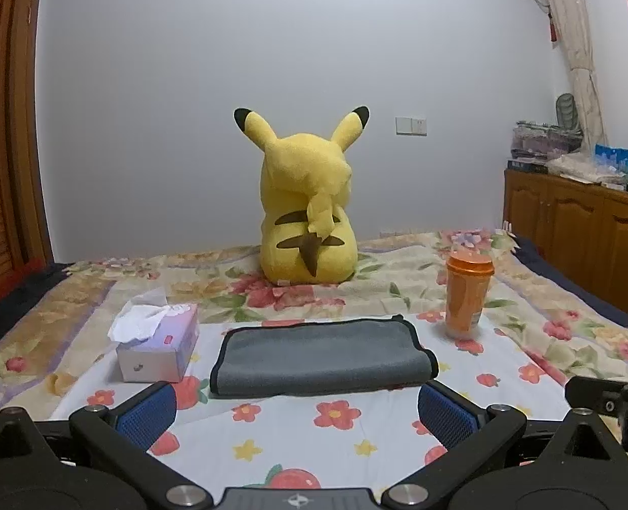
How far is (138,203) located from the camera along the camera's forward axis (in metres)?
1.773

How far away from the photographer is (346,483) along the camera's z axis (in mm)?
309

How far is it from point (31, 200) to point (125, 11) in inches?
43.39

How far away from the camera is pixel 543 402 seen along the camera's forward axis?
40.3cm

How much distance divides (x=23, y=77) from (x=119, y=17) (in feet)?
1.923

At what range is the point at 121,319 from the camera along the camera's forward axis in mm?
497

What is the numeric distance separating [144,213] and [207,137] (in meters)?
0.501

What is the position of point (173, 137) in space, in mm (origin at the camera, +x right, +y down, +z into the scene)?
(-687, -596, 1713)

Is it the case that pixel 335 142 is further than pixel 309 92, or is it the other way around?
pixel 309 92

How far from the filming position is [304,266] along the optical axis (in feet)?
2.786

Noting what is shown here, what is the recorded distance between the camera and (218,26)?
5.207ft

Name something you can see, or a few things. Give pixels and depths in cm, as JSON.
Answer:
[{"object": "white flowered cloth", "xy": [296, 432], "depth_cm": 38.4}, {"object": "yellow plush toy", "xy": [307, 205], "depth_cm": 85.9}, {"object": "orange lidded cup", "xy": [465, 295], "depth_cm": 56.4}, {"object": "tissue box", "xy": [158, 346], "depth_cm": 46.1}, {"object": "wooden cabinet", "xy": [609, 246], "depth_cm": 119.8}, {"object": "grey towel", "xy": [322, 357], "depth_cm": 51.7}]

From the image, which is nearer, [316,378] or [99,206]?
[316,378]

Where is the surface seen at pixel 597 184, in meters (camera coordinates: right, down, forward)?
(1.226, -0.344, 1.272)

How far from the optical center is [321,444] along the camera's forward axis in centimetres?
36.6

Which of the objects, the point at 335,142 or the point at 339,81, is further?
the point at 339,81

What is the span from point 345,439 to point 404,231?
1.723 meters

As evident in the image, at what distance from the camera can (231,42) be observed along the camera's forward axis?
1624 mm
